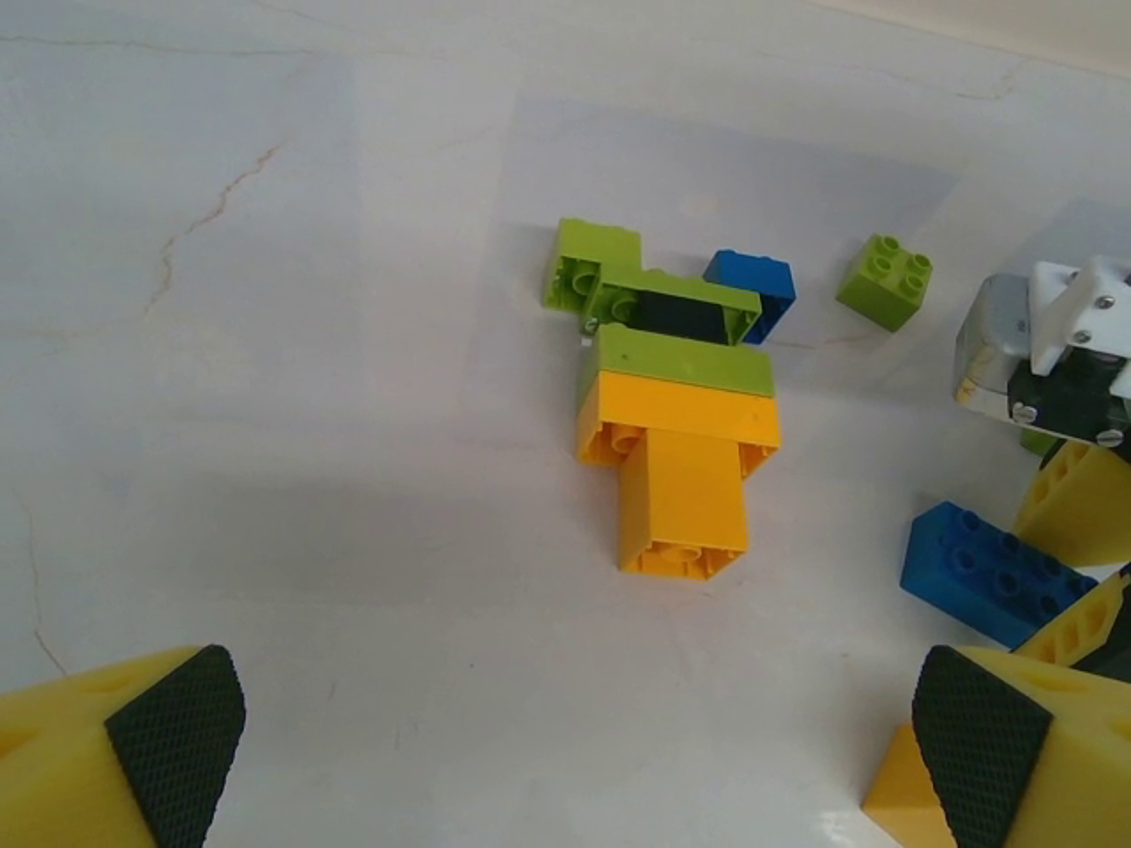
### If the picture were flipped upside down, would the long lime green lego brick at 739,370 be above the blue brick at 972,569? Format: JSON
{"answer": "no"}

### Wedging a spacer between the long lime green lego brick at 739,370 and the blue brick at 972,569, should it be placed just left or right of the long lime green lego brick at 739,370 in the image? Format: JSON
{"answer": "right"}

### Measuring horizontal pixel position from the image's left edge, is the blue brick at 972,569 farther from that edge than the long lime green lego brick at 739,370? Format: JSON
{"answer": "yes"}

